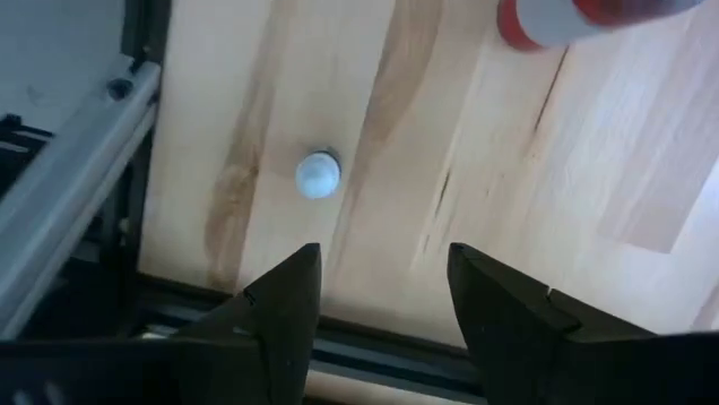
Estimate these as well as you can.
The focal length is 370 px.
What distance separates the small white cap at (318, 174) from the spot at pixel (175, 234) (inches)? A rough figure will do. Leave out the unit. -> 4
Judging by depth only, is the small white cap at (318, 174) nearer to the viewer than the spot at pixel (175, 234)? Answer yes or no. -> yes
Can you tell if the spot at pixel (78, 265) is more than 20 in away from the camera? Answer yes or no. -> no
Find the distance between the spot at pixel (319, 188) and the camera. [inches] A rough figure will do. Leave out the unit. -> 6
